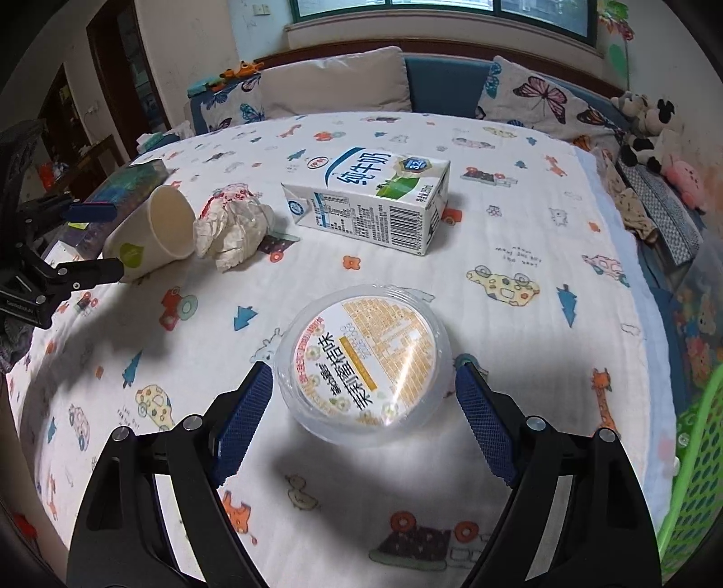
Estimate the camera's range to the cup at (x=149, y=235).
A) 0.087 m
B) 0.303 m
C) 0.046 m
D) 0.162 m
D
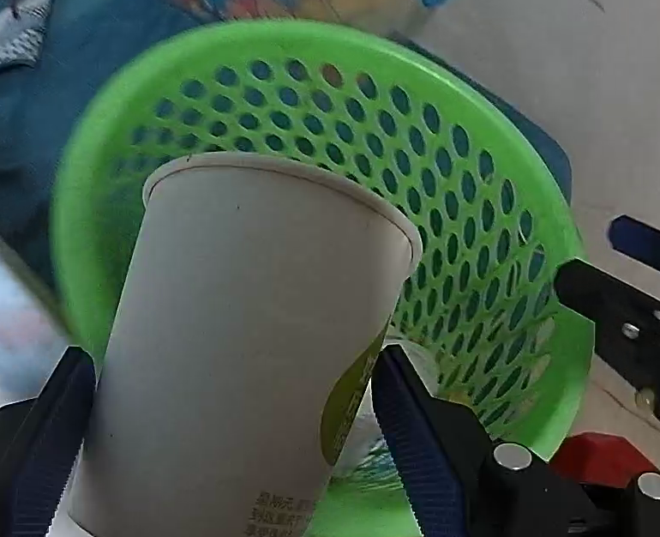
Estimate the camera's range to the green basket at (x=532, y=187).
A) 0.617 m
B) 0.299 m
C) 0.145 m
B
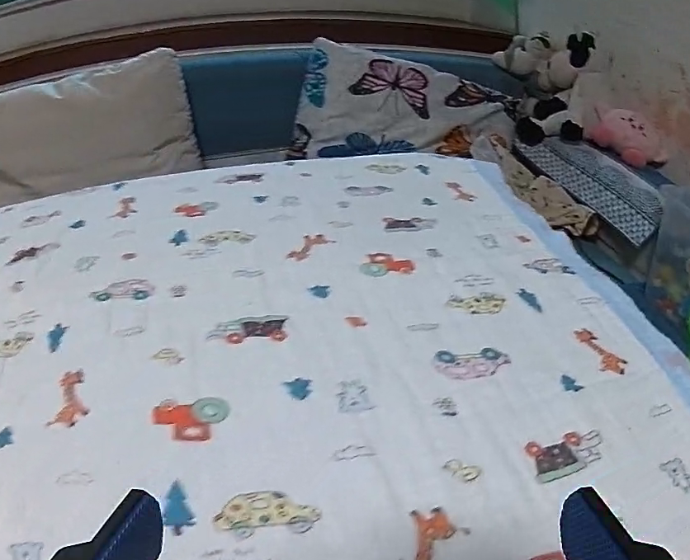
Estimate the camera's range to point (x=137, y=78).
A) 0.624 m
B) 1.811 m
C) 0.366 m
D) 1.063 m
D
